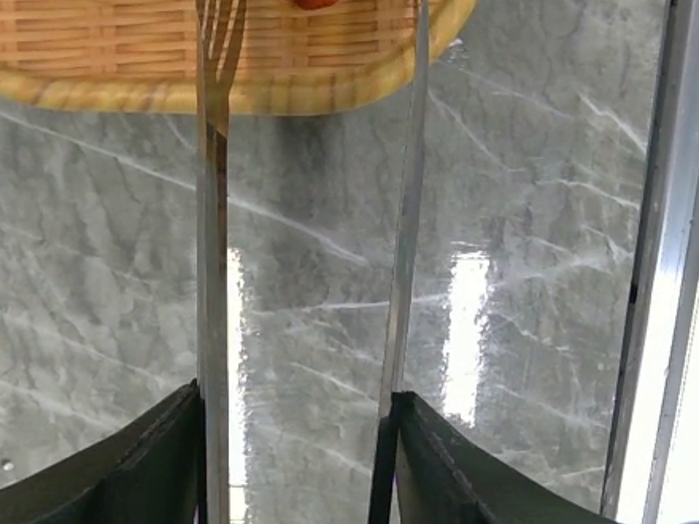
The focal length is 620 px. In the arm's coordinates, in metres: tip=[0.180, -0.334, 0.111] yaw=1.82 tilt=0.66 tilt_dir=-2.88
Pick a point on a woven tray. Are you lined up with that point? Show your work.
Woven tray: pixel (46, 34)
Where the gripper would land if lowered vertically: (315, 318)
Error right in the picture ≈ -0.089 m
Error up in the picture ≈ 0.100 m
Picture right, in the arm's axes = (cos(yaw), sin(yaw)) = (cos(1.82), sin(1.82)) = (-0.247, 0.969)
Picture up, in the arm's axes = (-sin(yaw), cos(yaw)) = (-0.969, -0.247)
Move = error right * picture right + error up * picture up = -0.089 * (-0.247, 0.969) + 0.100 * (-0.969, -0.247) = (-0.075, -0.111) m
Target = tip + move = (0.180, -0.334) + (-0.075, -0.111) = (0.105, -0.445) m
Distance to move = sqrt((-0.075)^2 + (-0.111)^2) = 0.134 m
Lined up (within 0.02 m)? 0.134 >= 0.02, so no
